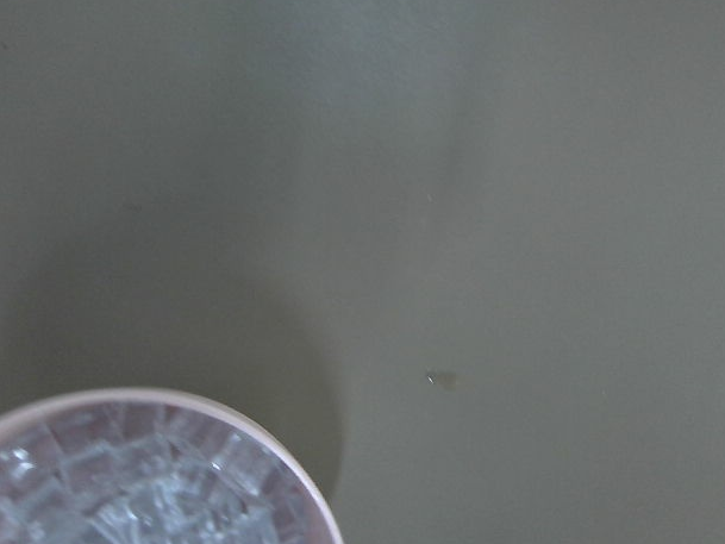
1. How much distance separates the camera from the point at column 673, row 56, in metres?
approximately 0.370 metres
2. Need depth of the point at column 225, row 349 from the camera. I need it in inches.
approximately 13.0 inches
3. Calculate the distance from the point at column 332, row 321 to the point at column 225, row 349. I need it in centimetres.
approximately 6.6 centimetres
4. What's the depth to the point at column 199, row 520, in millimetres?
approximately 271 millimetres
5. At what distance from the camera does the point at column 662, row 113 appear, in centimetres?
approximately 37.0 centimetres
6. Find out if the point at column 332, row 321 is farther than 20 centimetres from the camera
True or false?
true
